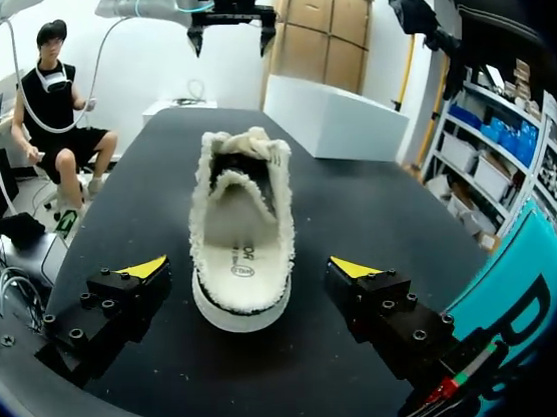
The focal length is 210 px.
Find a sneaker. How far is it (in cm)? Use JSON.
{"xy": [241, 224], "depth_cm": 18.1}
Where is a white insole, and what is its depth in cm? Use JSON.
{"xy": [241, 250], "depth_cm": 16.9}
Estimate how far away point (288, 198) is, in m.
0.162
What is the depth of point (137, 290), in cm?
6.7
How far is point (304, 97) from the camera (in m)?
0.447
